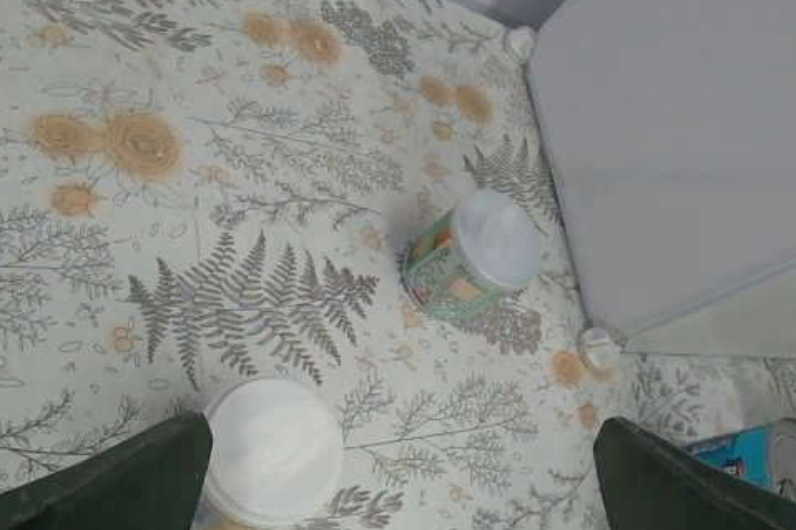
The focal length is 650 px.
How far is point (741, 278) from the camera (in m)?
0.423
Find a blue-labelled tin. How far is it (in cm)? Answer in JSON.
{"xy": [781, 457], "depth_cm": 42.5}
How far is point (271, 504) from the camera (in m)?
0.267
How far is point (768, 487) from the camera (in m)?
0.404
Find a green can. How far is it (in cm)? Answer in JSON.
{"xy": [479, 253], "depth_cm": 39.1}
